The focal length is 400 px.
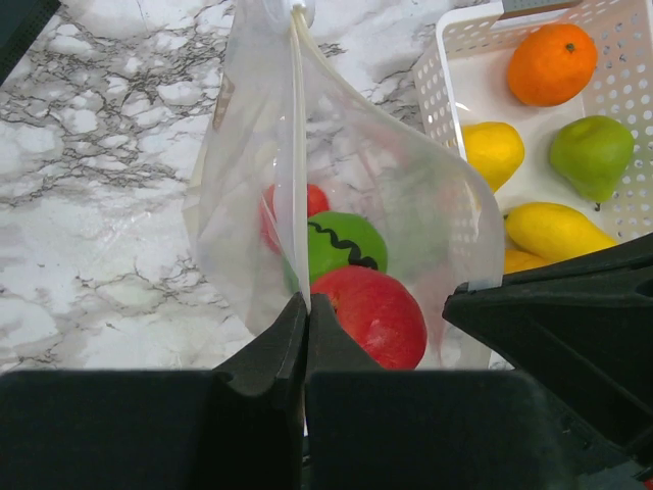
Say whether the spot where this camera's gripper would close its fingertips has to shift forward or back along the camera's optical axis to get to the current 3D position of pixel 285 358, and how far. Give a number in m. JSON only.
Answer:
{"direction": "back", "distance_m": 0.065}

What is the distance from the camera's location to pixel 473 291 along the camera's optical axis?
0.172 m

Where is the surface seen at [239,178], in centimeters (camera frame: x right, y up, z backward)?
(-8.3, 6.6, -36.5)

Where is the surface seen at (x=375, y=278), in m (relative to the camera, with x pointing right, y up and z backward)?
(0.026, -0.016, -0.224)

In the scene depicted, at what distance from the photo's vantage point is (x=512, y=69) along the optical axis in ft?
1.286

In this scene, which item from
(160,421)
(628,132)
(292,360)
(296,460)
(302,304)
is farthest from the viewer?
(628,132)

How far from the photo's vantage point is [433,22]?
412 mm

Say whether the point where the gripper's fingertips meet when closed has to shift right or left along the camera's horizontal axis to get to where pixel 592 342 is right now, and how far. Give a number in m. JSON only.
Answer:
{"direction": "right", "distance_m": 0.098}

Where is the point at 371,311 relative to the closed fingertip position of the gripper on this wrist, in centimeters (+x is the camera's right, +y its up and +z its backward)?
(2.8, -1.3, -5.5)

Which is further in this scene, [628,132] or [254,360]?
[628,132]

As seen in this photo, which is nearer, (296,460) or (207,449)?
(207,449)

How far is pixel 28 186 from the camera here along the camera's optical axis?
36.4cm

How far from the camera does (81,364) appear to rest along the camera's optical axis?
38.1cm

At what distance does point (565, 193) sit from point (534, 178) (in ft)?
0.140

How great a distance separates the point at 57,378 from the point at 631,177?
51.0cm

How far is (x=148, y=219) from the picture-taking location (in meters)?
0.382

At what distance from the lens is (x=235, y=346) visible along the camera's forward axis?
15.88 inches

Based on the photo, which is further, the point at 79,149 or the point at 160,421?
the point at 79,149

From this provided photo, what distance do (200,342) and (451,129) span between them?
31.0cm

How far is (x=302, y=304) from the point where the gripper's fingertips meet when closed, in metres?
0.021

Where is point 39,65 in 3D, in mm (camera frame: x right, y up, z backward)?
(-263, 167, -358)

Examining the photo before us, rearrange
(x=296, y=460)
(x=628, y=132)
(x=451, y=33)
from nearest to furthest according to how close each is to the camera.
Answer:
(x=296, y=460) < (x=451, y=33) < (x=628, y=132)

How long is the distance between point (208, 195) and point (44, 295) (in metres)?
0.181

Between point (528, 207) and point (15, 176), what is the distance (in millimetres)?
491

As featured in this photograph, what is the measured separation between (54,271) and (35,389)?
16.27 inches

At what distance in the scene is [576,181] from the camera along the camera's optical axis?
0.406 metres

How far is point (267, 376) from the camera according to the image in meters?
0.074
